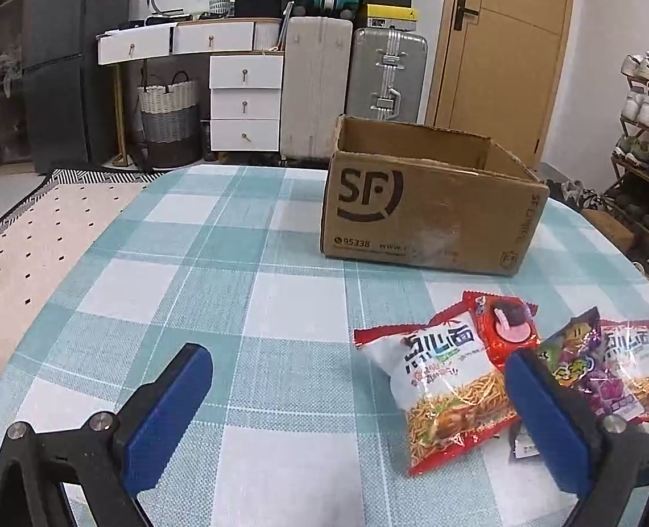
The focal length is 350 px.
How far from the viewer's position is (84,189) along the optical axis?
171.1 cm

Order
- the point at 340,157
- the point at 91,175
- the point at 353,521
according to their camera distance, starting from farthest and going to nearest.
the point at 91,175, the point at 340,157, the point at 353,521

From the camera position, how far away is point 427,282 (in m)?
0.34

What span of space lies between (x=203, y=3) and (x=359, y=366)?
2.48 m

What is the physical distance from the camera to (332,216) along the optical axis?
332 millimetres

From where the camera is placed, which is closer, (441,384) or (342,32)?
(441,384)

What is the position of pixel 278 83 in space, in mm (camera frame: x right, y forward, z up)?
(-260, 1685, 946)

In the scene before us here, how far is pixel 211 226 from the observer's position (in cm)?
39.5

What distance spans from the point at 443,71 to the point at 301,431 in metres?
2.63

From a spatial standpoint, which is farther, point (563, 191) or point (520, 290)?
point (563, 191)

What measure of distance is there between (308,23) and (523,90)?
186.3cm

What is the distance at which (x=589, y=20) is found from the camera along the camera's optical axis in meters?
1.73

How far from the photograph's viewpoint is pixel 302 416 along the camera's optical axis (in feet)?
0.70

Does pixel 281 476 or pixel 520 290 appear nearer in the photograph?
pixel 281 476

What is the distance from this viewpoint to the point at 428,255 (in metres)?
0.34

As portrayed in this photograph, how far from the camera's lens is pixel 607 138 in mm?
1870

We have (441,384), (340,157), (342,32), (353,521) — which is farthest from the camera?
(342,32)

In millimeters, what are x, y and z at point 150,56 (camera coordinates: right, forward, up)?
(-1019, 1554, 1139)

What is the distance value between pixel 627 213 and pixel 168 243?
2278 mm

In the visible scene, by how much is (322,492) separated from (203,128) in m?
2.19

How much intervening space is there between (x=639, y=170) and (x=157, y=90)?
290.7 centimetres

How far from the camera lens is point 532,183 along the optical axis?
286mm

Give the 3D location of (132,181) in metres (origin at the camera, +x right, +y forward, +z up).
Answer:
(-1.142, 1.813, 0.466)
